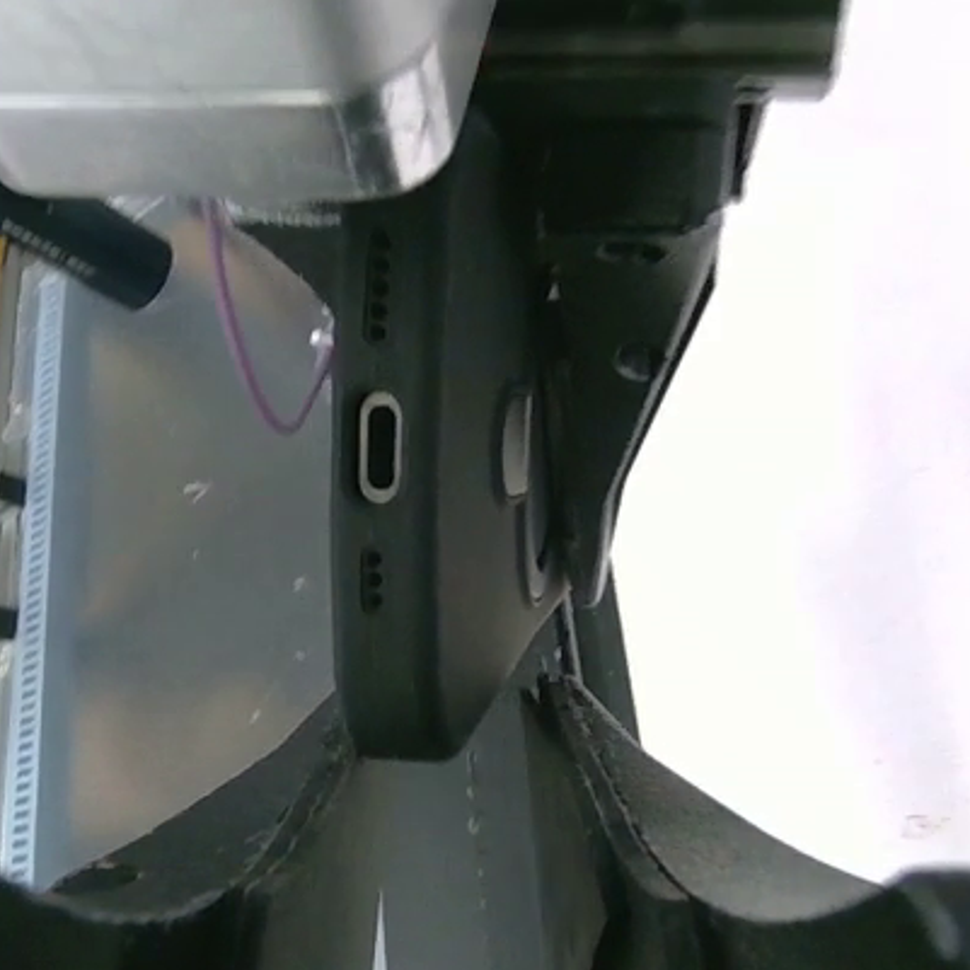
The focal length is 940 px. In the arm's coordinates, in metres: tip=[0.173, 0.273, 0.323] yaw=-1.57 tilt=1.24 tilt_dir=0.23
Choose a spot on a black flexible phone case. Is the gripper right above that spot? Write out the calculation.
Black flexible phone case: pixel (448, 584)
Spot straight below the gripper: (875, 794)
Error right in the image ≈ 0.026 m, ignoring height (the point only appears left of the landing spot because of the viewpoint)
Error up in the image ≈ 0.004 m
Image right, in the arm's axes = (cos(yaw), sin(yaw)) = (cos(-1.57), sin(-1.57)) = (0.001, -1.000)
Image up, in the arm's axes = (-sin(yaw), cos(yaw)) = (1.000, 0.001)
Move = error right · image right + error up · image up = 0.026 · (0.001, -1.000) + 0.004 · (1.000, 0.001) = (0.004, -0.026) m
Goal = tip + move = (0.173, 0.273) + (0.004, -0.026) = (0.177, 0.247) m
Distance to move = √(0.004² + (-0.026)²) = 0.026 m
Lined up (within 0.02 m)? 0.026 ≥ 0.02, so no
